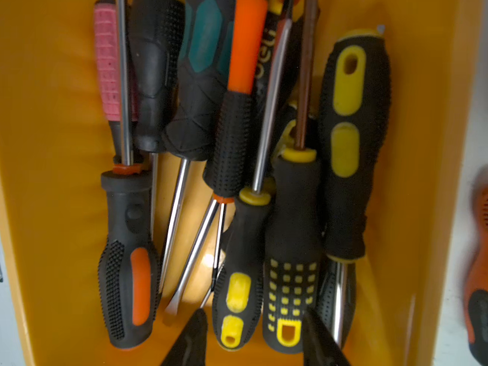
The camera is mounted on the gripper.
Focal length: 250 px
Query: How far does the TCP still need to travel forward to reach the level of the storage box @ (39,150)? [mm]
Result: 40 millimeters.
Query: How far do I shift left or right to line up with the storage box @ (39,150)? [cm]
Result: 9.3 centimeters to the left.
